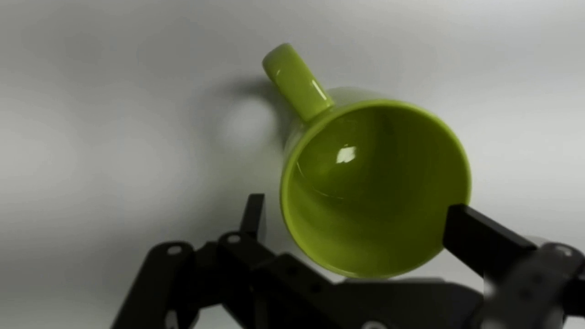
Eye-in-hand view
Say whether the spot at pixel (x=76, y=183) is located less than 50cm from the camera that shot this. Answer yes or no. yes
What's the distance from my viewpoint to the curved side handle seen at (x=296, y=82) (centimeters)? ~15.9cm
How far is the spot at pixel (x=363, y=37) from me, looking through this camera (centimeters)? ~21.6cm
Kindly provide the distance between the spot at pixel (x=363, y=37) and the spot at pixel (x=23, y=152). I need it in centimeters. ~25.0cm
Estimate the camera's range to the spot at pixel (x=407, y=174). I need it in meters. ~0.203m
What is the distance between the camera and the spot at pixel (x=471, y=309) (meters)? ~0.081m
